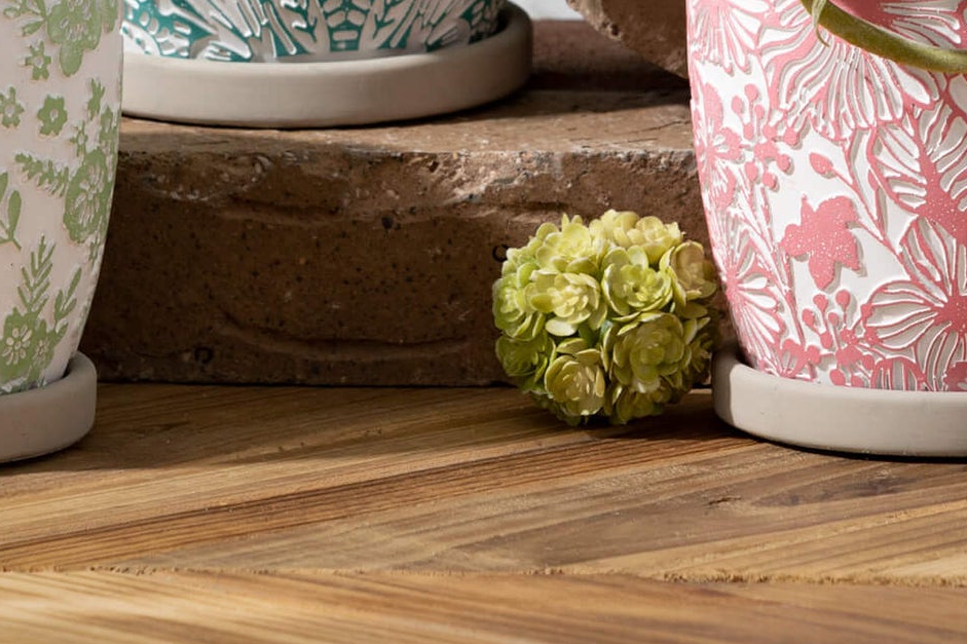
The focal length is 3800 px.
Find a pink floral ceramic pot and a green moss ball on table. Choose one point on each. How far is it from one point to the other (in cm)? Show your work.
Pink floral ceramic pot: pixel (955, 159), depth ≈ 96.6 cm
Green moss ball on table: pixel (605, 317), depth ≈ 100.9 cm
Offset across the image ≈ 9.9 cm
Depth offset = 100.9 - 96.6 = 4.3 cm
Total distance = √(offset across the image² + depth offset²) = √(9.9² + 4.3²) = 10.8 cm
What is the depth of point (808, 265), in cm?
98.4
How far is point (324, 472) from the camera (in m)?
0.986
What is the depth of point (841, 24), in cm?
95.0
